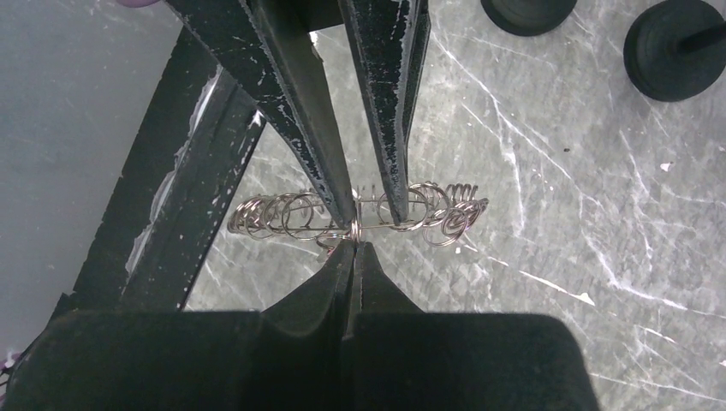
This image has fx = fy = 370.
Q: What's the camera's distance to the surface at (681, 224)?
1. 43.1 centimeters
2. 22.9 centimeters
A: 1
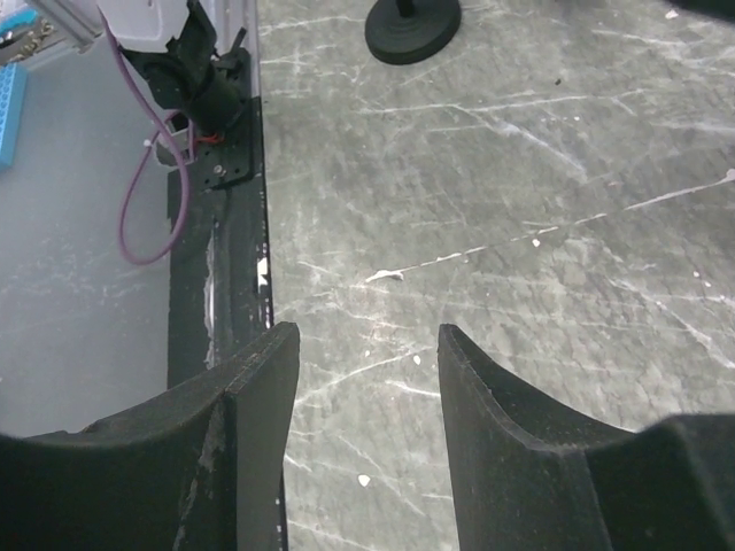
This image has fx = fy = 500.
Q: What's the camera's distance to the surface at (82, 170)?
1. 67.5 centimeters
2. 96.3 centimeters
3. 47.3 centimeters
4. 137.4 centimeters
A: 1
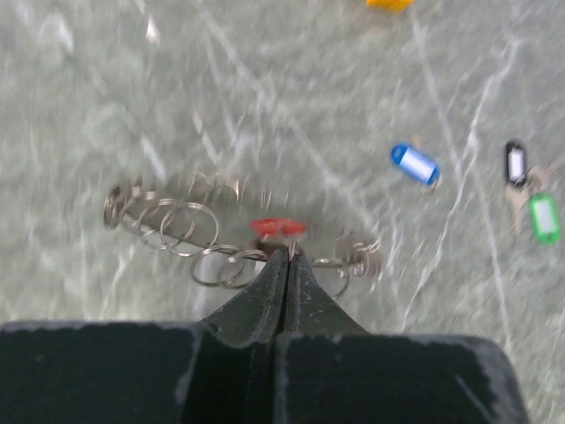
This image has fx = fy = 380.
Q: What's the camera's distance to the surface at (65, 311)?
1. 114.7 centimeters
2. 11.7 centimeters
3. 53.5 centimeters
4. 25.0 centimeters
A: 4
